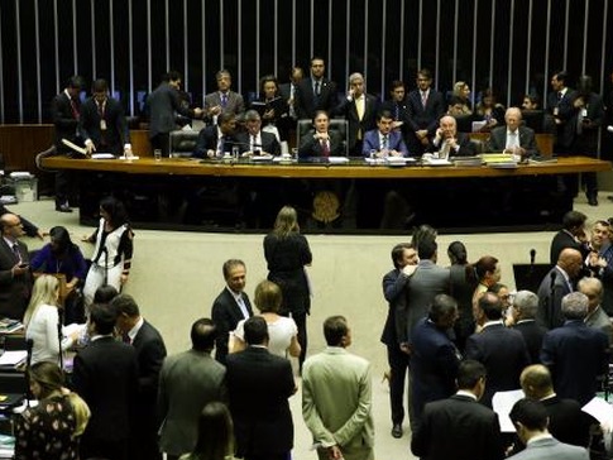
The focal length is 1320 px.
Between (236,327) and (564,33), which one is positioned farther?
(564,33)

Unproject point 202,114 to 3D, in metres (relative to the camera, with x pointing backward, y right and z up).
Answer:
(-15.54, -1.22, 1.36)

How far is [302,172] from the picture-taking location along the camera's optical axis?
13.1m

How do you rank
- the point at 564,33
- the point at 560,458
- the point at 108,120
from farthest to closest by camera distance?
the point at 564,33 → the point at 108,120 → the point at 560,458

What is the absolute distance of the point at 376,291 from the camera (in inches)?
501

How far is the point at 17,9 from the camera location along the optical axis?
18.2 metres

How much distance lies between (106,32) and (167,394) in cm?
1154

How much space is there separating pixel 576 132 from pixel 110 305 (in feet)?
30.6

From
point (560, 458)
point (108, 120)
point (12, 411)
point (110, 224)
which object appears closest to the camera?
point (560, 458)

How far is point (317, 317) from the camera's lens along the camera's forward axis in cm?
1267

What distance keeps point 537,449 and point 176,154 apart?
8.44 meters

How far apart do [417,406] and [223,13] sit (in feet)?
36.2

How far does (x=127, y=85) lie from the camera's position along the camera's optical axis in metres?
18.5

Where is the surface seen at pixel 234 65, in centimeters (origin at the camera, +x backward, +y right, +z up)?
(-1851, -101, 231)

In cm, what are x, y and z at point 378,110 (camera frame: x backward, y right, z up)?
(-1516, 83, 137)

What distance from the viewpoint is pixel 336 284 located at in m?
12.8

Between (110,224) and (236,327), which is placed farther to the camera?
(110,224)

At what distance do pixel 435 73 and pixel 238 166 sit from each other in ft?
19.1

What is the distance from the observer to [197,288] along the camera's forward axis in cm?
1283

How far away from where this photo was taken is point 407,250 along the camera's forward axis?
9635mm

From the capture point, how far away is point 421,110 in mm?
15370

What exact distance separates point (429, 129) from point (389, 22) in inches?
138

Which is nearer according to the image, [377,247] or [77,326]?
[77,326]
